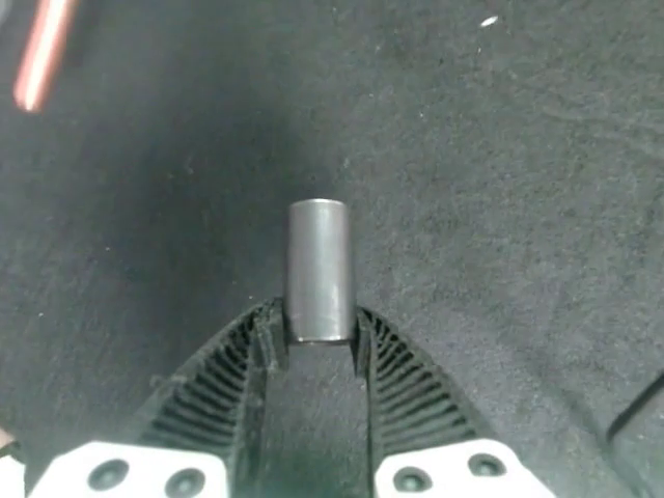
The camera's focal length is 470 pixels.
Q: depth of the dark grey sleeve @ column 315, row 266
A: Approximately 12.5 cm.
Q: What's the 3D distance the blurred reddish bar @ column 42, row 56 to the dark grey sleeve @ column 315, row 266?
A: I'd say 16.5 cm.
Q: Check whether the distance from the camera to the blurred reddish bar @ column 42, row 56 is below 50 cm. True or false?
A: True.
